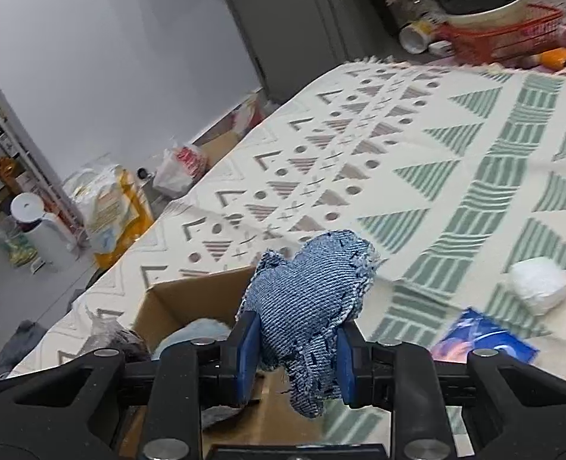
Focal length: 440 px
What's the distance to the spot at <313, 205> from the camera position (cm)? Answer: Roughly 53.9 centimetres.
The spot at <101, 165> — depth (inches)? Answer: Roughly 51.9 inches.
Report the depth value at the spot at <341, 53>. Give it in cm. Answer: Roughly 141.9 centimetres.
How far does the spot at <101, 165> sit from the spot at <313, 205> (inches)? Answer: Roughly 39.6 inches.
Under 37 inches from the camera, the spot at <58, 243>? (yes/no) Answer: No.
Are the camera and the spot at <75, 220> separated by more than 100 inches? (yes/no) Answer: No.
